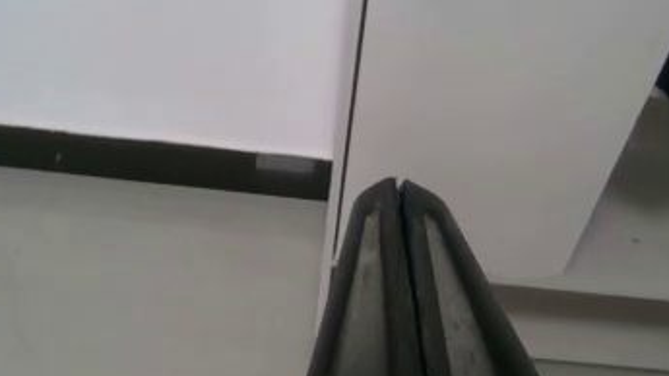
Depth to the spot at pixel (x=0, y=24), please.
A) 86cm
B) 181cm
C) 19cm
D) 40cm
A)

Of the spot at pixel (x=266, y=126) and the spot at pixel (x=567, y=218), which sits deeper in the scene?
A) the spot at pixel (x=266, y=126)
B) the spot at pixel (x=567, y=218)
A)

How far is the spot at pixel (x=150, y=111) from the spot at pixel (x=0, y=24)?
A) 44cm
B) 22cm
B)

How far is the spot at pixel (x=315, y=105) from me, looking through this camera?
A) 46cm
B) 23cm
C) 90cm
C)

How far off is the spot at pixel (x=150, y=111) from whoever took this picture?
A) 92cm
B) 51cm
A)

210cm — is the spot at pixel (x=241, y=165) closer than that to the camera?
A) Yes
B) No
A)

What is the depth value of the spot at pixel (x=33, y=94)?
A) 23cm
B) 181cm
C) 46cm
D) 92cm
D)

